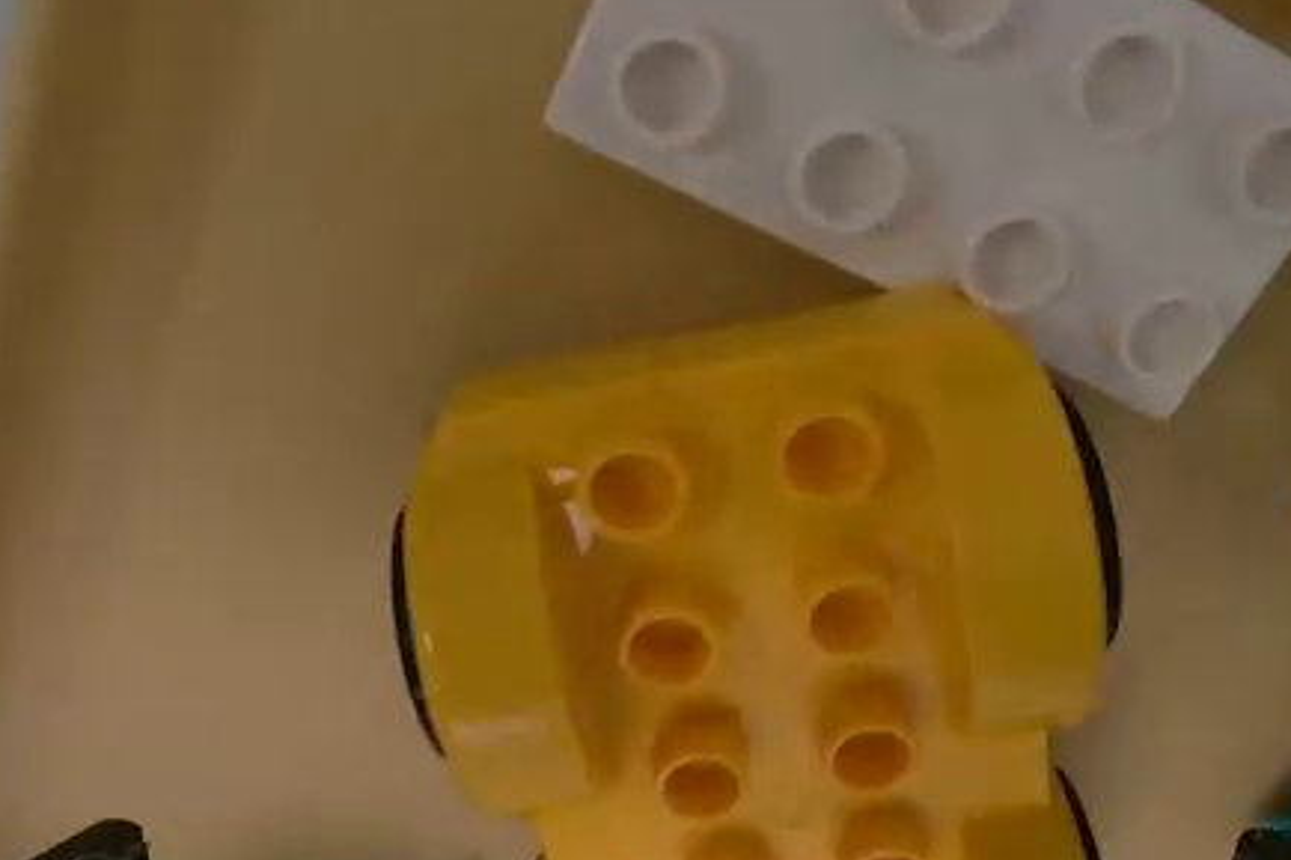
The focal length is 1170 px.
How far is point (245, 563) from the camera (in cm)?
12.5
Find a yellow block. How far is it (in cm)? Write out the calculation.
Location: (757, 587)
Edges: (468, 788), (1098, 663)
Size in pixels = sqrt((1098 - 468)^2 + (788 - 663)^2) = 642 px
Real size: about 5.4 cm
Distance = focal length * real size / size in pixels = 1170 * 5.4 / 642 = 9.8 cm
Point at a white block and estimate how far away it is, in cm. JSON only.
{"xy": [843, 43], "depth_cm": 9.5}
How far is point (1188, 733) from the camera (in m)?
0.140
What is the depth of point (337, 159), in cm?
10.6
